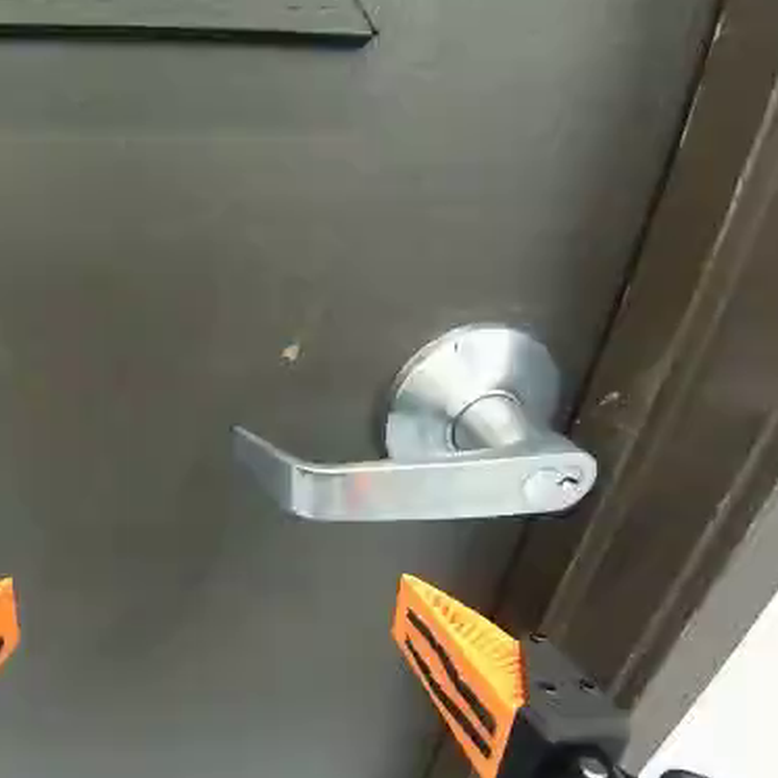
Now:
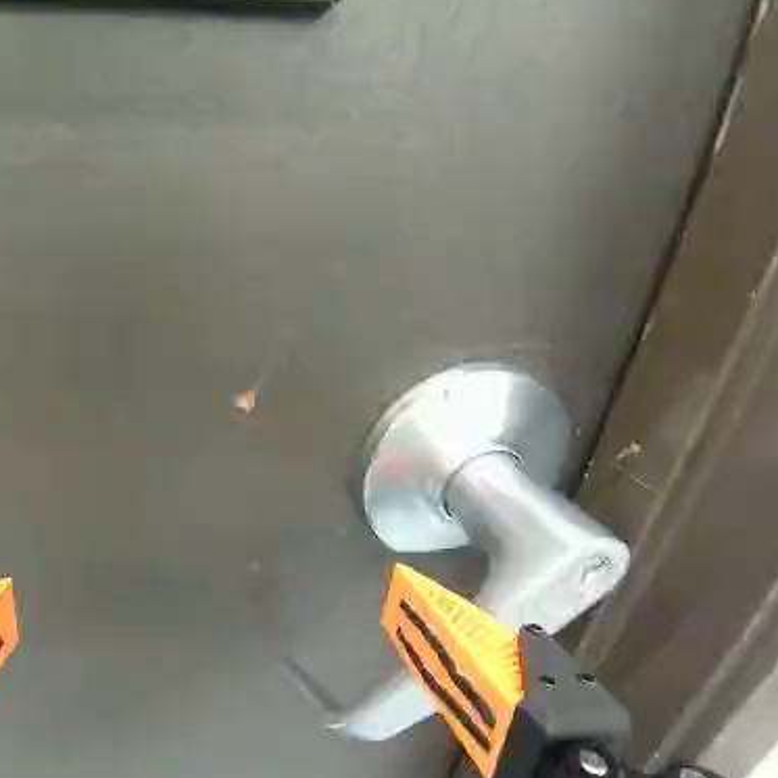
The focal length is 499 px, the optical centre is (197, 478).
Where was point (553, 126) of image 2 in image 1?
[545, 128]
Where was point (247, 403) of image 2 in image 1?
[291, 354]
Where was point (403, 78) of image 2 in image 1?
[424, 92]
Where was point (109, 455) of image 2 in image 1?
[180, 395]
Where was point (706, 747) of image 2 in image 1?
[672, 645]
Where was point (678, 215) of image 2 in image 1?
[651, 200]
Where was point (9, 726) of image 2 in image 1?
[82, 631]
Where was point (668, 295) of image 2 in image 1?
[643, 266]
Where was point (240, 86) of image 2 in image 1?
[297, 100]
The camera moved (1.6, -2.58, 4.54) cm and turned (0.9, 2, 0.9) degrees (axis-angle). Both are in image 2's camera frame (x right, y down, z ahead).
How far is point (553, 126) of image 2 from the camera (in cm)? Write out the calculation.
Same point in image 1: (545, 128)
Lens distortion: too large to triangulate
Depth by eye ≈ 15.0 cm
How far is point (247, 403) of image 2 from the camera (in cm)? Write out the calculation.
Same point in image 1: (291, 354)
Lens distortion: small
With the camera's turn undone = (291, 354) rotated by (-0.9, -2, -0.9) degrees = (271, 362)
Shift in y = 362 − 403 = -41 px
Pixels from centre = 362 − 478 = -116 px
Depth = (focal length × move down − pixels from centre × move ahead) ÷ shift = (499 × (-2.58) − (-116) × 4.54) ÷ (-41) = (-1287.42 − (-526.64)) ÷ (-41) = -760.78 ÷ (-41) = 18.6 cm
